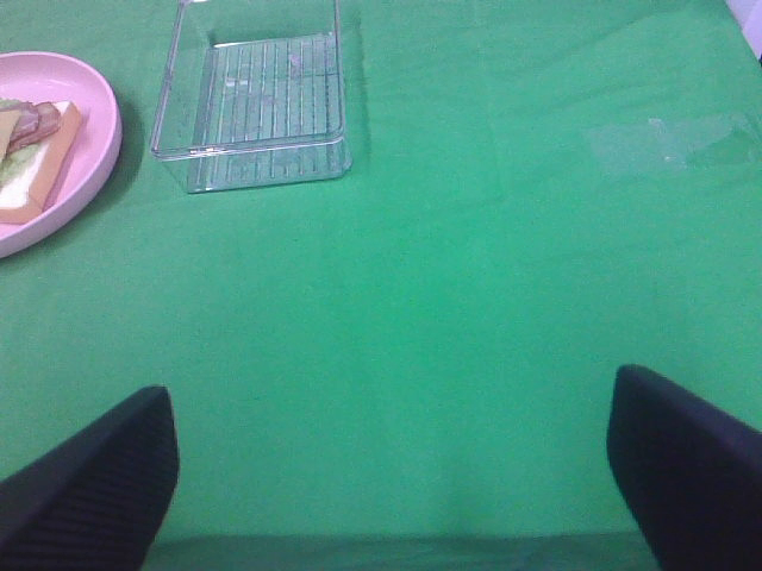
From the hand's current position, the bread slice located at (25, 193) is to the left.
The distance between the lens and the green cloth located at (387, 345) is 35.9 centimetres.
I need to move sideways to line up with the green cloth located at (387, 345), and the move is 0.8 centimetres to the right.
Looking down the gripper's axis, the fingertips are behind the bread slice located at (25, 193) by 31.1 centimetres.
